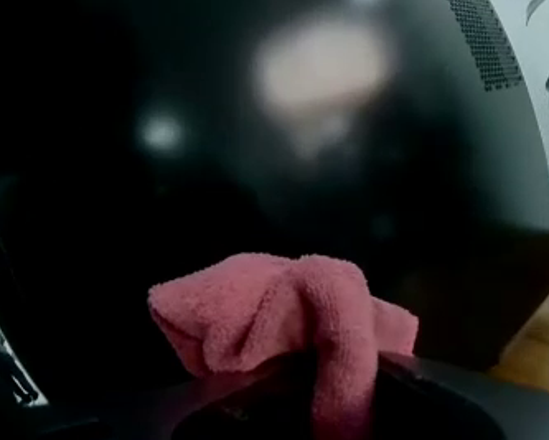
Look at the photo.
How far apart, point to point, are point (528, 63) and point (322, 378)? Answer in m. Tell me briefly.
1.609 m or so.
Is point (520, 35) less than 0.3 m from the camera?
No
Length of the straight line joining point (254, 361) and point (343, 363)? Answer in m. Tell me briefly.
Just about 0.035 m.
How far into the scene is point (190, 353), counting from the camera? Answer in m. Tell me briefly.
I'd estimate 0.105 m.
